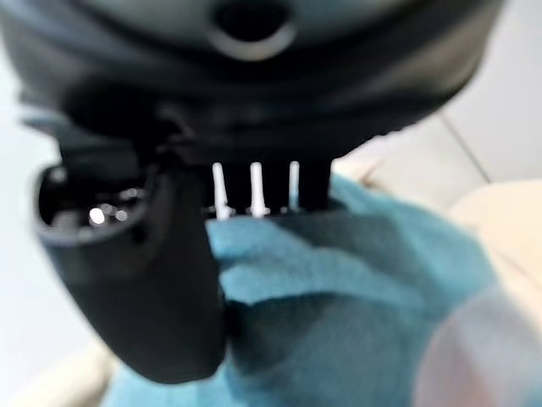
Tell me the distance from the viewpoint to the spot at pixel (69, 287).

~0.05 m.

How far is the spot at pixel (472, 67) from where the picture was taken?

~0.05 m.

How much larger is the depth of the spot at pixel (406, 264) than that of the spot at pixel (172, 349)?

~0.05 m.

What's the z-distance of the spot at pixel (415, 279) from the camera?

~0.12 m.

